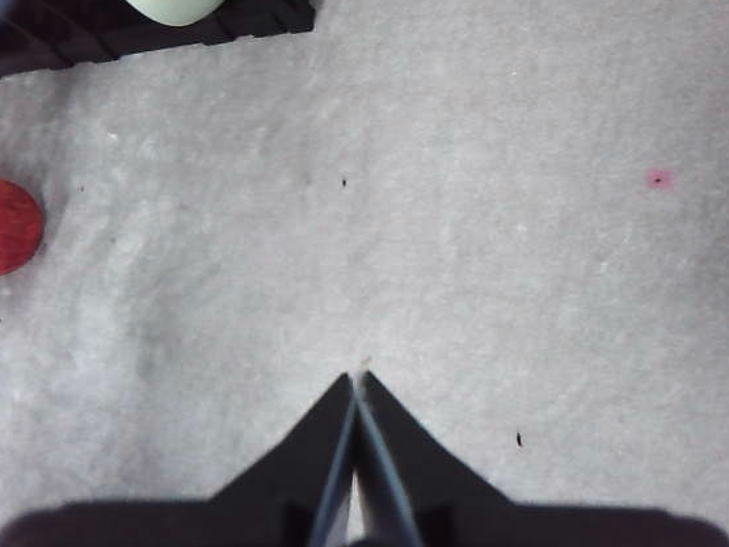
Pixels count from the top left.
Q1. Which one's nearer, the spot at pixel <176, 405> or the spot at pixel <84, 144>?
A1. The spot at pixel <176, 405>.

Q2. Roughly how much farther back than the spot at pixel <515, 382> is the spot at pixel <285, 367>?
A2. About 5.4 cm.

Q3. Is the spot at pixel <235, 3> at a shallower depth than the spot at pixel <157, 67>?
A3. Yes.

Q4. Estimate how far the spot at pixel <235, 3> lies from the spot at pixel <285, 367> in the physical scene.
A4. About 21.8 cm.

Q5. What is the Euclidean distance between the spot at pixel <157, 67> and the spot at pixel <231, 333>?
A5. About 20.5 cm.

